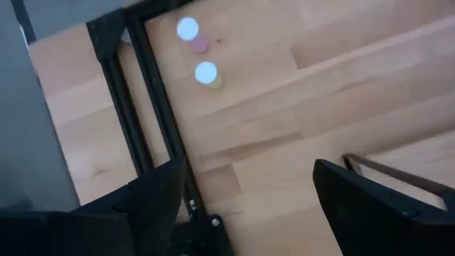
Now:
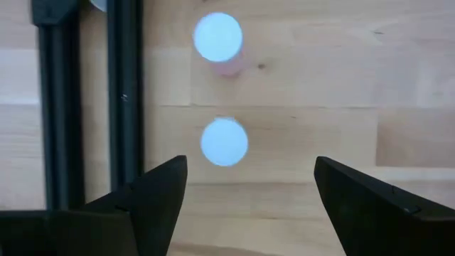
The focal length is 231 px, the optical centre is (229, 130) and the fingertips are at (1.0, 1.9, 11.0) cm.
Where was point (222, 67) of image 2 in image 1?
[196, 45]
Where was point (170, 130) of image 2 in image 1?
[183, 92]
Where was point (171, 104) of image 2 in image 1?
[179, 78]
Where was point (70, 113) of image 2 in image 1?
[129, 102]
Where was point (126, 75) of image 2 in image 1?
[151, 70]
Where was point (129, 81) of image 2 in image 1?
[153, 72]
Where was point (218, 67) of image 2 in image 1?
[195, 46]
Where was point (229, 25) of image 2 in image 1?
[190, 22]
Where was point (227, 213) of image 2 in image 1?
[229, 126]
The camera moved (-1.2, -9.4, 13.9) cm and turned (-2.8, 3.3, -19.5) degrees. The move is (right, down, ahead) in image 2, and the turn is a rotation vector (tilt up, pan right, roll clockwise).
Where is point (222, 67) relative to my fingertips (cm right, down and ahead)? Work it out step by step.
In image 1: (196, 45)
Lens distortion: small
With the camera's turn undone = (196, 45) rotated by (2.8, -3.3, 19.5) degrees = (215, 23)
Disparity in y = 23 - 67 = -44 px
Pixels from centre = 23 - 130 = -107 px
Depth = (focal length * move down - pixels from centre * move ahead) / disparity = (231 * (-9.4) - (-107) * 13.9) / (-44) = (-2171.4 - (-1487.3)) / (-44) = -684.1 / (-44) = 15.5 cm
Right of the camera = (x - centre x) * depth / focal length = (222 - 229) * 15.5 / 231 = -0.5 cm
Down from the camera = (y - centre y) * depth / focal length = (67 - 130) * 15.5 / 231 = -4.2 cm
From the fingertips = (right, down, depth) - fingertips = (-0.5, -4.2, 15.5) - (1.0, 1.9, 11.0) = (-1.5, -6.1, 4.5) cm
If I closed now, would that point be between the fingertips? no
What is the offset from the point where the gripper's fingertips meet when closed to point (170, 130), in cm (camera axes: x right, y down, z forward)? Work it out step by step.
In image 1: (183, 92)
Lens distortion: small
With the camera's turn undone = (183, 92) rotated by (2.8, -3.3, 19.5) degrees = (186, 64)
Disparity in y = 64 - 130 = -66 px
Pixels from centre = 64 - 130 = -66 px
Depth = (focal length * move down - pixels from centre * move ahead) / disparity = (231 * (-9.4) - (-66) * 13.9) / (-66) = (-2171.4 - (-917.4)) / (-66) = -1254 / (-66) = 19.0 cm
Right of the camera = (x - centre x) * depth / focal length = (170 - 229) * 19.0 / 231 = -4.9 cm
Down from the camera = (y - centre y) * depth / focal length = (130 - 130) * 19.0 / 231 = 0.0 cm
From the fingertips = (right, down, depth) - fingertips = (-4.9, 0.0, 19.0) - (1.0, 1.9, 11.0) = (-5.9, -1.9, 8.0) cm
If I closed now, would that point be between the fingertips? no
